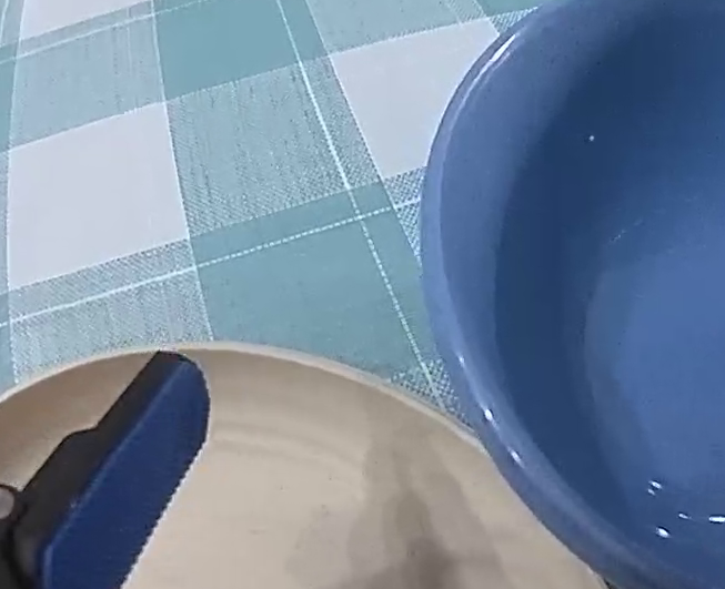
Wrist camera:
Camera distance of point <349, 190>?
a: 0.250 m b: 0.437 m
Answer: a: 0.250 m
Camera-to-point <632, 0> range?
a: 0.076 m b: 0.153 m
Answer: b: 0.153 m
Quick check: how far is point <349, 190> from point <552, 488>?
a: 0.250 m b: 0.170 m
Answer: b: 0.170 m
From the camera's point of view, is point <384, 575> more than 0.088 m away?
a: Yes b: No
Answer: a: Yes
